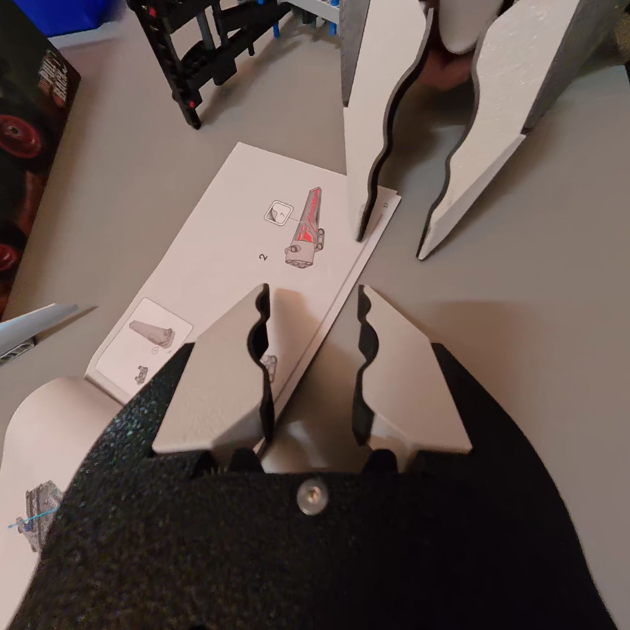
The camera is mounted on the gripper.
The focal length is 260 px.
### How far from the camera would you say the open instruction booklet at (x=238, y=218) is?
Approximately 18.4 centimeters

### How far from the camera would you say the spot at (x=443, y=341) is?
Approximately 14.3 centimeters

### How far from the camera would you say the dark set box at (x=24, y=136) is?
Approximately 20.8 centimeters

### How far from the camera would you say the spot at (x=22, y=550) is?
Approximately 14.7 centimeters

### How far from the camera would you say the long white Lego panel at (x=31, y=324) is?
Approximately 17.0 centimeters

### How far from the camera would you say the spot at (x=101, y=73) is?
Approximately 24.9 centimeters

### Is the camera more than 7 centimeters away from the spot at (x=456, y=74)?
Yes

